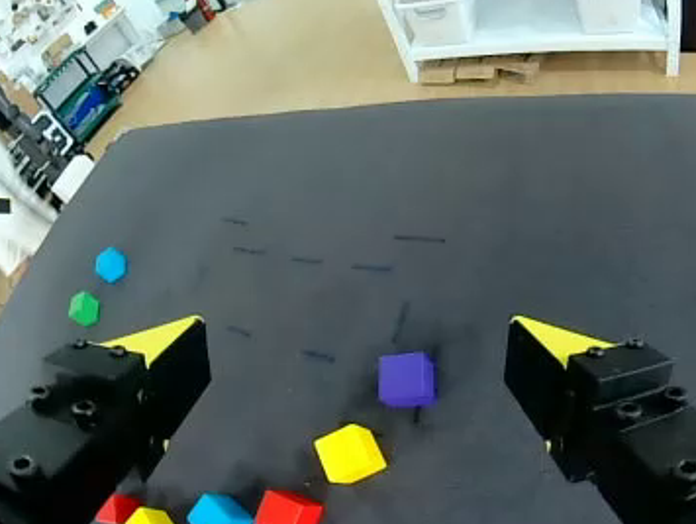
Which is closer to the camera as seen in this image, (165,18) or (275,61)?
(275,61)

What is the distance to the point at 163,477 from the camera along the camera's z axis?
31.4 centimetres

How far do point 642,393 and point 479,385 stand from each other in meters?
0.20

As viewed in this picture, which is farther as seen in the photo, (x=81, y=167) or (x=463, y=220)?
(x=81, y=167)

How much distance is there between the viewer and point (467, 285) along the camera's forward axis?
0.30m

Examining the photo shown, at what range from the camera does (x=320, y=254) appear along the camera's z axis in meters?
0.38

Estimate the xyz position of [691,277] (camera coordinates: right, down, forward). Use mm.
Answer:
(234, 25, 216)

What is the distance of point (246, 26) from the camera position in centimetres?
325.1

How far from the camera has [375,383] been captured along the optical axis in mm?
292

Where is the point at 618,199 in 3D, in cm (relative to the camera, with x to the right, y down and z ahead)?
(21.1, -4.0, 27.2)

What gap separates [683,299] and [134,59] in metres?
4.98

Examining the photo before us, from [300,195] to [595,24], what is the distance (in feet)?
4.52

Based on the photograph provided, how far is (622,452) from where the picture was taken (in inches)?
2.12

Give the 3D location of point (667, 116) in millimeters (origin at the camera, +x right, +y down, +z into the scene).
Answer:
(294, -118, 279)

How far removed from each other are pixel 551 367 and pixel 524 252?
22.8 cm

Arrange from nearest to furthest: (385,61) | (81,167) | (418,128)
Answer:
(418,128) → (385,61) → (81,167)

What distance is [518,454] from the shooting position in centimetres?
22.2

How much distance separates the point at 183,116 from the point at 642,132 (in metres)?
2.88

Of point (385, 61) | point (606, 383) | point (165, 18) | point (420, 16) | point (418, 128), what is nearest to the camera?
point (606, 383)

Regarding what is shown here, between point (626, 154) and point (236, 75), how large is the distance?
9.272 ft

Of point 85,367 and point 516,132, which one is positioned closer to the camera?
point 85,367

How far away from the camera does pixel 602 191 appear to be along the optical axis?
283mm

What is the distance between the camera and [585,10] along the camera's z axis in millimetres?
1082
